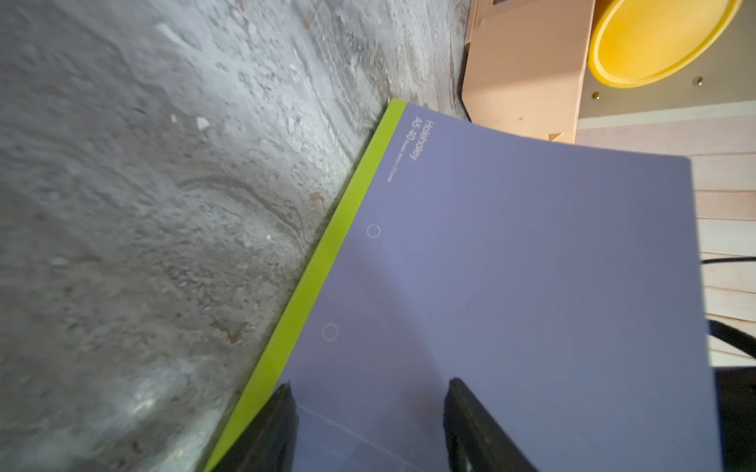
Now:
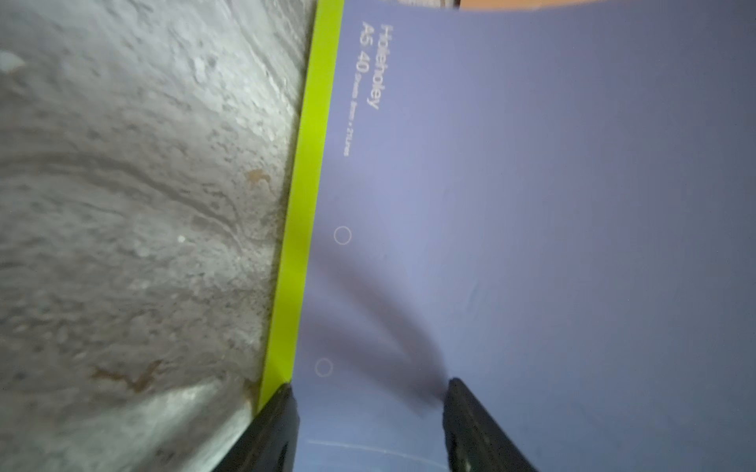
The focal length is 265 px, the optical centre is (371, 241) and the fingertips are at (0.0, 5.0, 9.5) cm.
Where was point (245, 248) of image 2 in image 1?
[303, 248]
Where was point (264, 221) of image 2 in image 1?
[317, 230]
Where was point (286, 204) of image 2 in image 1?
[331, 218]
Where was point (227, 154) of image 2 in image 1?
[300, 181]
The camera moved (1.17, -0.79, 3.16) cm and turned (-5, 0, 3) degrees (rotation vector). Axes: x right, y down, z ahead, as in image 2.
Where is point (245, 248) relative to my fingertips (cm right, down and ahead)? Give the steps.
Same point in image 1: (303, 248)
Lens distortion: small
Corrected for the turn = (303, 248) rotated by (5, 0, -3) degrees = (303, 228)
Shift in x = 303 - 245 = 58 px
Pixels from centre = 303 - 371 = -68 px
Depth = (focal length × move right - pixels from centre × move ahead) / shift = (265 × 1.17 - (-68) × 3.16) / 58 = (310.05 - (-214.88)) / 58 = 524.93 / 58 = 9.1 cm
Right of the camera = (x - centre x) × depth / focal length = (245 - 371) × 9.1 / 265 = -4.3 cm
Down from the camera = (y - centre y) × depth / focal length = (248 - 241) × 9.1 / 265 = 0.2 cm
Offset = (right, down, depth) - fingertips = (-4.3, 0.2, 9.1) - (0.0, 5.0, 9.5) = (-4.3, -4.8, -0.4) cm
Between the fingers? no
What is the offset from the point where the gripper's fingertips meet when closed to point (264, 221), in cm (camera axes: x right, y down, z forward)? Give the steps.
Same point in image 1: (317, 230)
Lens distortion: small
Corrected for the turn = (317, 230) rotated by (5, 0, -3) degrees = (316, 210)
Shift in x = 316 - 264 = 52 px
Pixels from centre = 316 - 371 = -55 px
Depth = (focal length × move right - pixels from centre × move ahead) / shift = (265 × 1.17 - (-55) × 3.16) / 52 = (310.05 - (-173.8)) / 52 = 483.85 / 52 = 9.3 cm
Right of the camera = (x - centre x) × depth / focal length = (264 - 371) × 9.3 / 265 = -3.8 cm
Down from the camera = (y - centre y) × depth / focal length = (221 - 241) × 9.3 / 265 = -0.7 cm
Offset = (right, down, depth) - fingertips = (-3.8, -0.7, 9.3) - (0.0, 5.0, 9.5) = (-3.8, -5.7, -0.2) cm
Between the fingers? no
